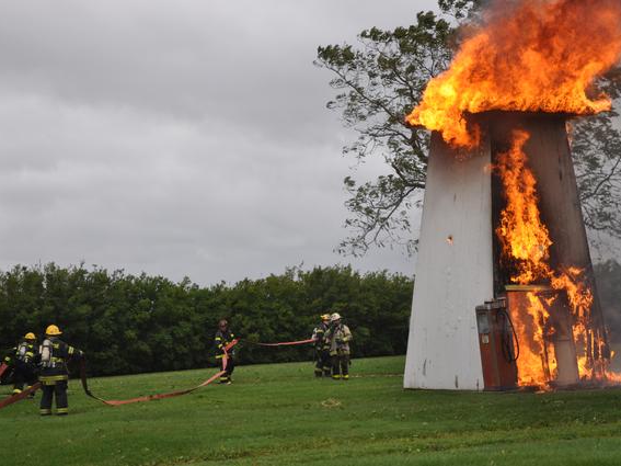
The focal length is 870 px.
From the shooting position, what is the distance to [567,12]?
67.9 ft

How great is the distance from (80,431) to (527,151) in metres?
12.5

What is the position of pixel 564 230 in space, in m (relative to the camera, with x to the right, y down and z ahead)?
(6.39, -0.05, 22.11)

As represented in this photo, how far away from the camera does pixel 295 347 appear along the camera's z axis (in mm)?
50617

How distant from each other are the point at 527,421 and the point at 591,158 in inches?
494

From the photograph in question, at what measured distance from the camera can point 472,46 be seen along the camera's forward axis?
21477mm

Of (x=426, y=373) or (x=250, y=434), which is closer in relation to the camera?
(x=250, y=434)

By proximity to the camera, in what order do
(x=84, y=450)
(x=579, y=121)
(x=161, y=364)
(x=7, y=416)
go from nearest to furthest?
(x=84, y=450)
(x=7, y=416)
(x=579, y=121)
(x=161, y=364)

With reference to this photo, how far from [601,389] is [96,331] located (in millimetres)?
30244

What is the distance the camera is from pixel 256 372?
114 ft

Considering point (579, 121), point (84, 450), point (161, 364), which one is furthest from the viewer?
point (161, 364)

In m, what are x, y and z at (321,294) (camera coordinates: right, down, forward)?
(0.66, 3.72, 53.02)

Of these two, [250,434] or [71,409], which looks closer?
[250,434]

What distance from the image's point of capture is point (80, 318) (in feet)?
145

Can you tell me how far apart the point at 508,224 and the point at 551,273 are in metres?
1.75

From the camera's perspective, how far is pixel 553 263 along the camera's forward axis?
856 inches

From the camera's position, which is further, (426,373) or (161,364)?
(161,364)

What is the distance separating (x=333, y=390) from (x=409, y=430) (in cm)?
800

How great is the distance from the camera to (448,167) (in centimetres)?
2216

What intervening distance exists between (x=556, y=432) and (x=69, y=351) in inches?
442

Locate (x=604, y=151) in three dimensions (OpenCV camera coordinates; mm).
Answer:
(8440, -2331, 25287)

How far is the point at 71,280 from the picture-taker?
44892 millimetres

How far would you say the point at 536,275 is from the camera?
21362 millimetres
